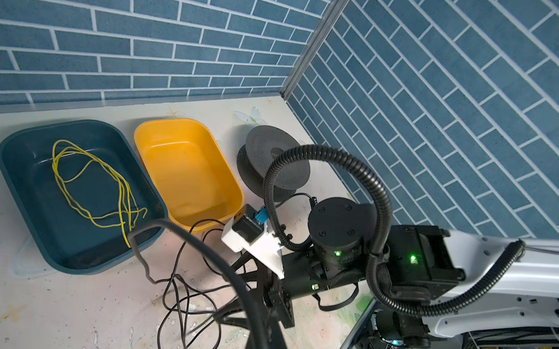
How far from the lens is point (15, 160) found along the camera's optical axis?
31.2cm

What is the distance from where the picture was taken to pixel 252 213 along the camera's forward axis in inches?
10.07

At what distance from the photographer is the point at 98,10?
0.39 metres

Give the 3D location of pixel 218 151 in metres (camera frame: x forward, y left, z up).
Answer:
(0.511, 0.147, 0.048)

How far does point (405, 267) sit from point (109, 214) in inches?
18.15

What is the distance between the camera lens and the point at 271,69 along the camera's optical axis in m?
0.81

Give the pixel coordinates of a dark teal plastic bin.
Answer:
(79, 266)

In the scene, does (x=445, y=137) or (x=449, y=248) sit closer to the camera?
(x=449, y=248)

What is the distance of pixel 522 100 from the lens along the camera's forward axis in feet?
1.77

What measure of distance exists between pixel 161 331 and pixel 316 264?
11.07 inches

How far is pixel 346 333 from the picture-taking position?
0.49m

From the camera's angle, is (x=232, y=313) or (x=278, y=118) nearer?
(x=232, y=313)

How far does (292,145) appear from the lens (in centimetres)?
65.3

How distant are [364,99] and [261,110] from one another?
0.34 metres

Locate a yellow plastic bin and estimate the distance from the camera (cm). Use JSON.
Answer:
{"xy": [190, 174], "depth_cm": 49.8}

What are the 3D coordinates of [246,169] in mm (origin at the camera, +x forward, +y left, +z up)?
(593, 94, 10)

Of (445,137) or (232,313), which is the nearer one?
(232,313)

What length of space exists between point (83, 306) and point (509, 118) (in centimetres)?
91.4

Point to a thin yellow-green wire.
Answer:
[122, 202]

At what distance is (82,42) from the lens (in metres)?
0.41
